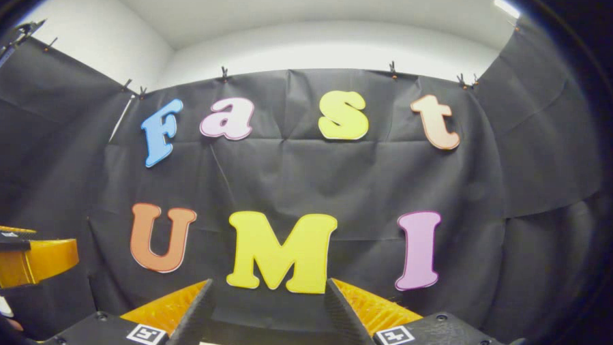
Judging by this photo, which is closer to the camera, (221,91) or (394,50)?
(221,91)

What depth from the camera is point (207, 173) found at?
80.9cm

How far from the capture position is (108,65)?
1120 millimetres

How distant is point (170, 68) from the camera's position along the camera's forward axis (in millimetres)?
1727

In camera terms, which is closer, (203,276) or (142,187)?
(203,276)

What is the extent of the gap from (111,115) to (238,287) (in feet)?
4.087

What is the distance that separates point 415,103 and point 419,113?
54 mm

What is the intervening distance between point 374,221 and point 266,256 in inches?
14.70

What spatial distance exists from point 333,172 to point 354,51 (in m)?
1.249

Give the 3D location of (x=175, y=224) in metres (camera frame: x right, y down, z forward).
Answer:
(-0.486, 0.211, 0.717)

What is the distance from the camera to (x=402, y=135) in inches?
31.94

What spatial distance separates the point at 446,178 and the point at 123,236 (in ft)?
4.320

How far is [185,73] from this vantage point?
64.15 inches

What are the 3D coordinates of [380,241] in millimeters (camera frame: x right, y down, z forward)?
(244, 238, 664)

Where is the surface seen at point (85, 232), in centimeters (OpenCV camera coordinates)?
(-99.7, 26.7, 61.3)

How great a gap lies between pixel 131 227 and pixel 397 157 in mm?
1094

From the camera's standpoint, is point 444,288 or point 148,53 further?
point 148,53

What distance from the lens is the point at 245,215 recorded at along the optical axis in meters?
0.724

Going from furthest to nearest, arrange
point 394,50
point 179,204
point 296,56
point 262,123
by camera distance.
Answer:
point 296,56 > point 394,50 > point 262,123 > point 179,204

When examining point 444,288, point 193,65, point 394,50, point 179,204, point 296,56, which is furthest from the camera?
point 193,65

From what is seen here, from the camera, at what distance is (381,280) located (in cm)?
60.6

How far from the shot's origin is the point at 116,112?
93.3 cm

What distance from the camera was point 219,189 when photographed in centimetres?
77.9
